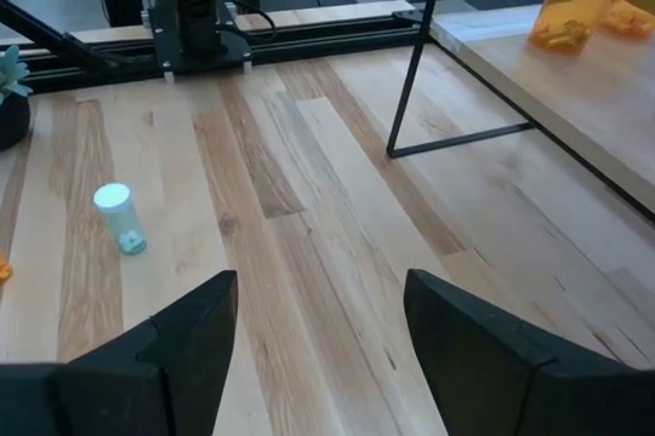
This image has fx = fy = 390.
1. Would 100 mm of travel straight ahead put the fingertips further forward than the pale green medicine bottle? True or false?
False.
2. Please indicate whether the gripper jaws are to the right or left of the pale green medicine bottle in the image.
Right.
